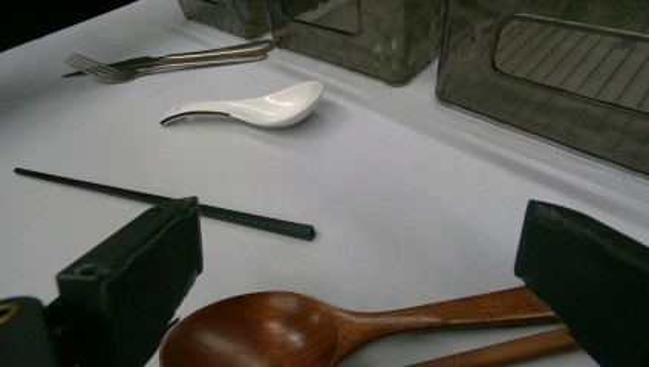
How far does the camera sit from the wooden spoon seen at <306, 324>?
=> I'd say 12.7 centimeters.
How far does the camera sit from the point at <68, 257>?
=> I'd say 18.3 centimeters.
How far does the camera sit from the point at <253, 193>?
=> I'd say 19.3 centimeters.
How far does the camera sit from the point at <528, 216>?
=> I'd say 7.8 centimeters.
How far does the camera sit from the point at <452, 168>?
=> I'd say 18.2 centimeters.
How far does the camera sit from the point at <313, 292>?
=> I'd say 14.6 centimeters.
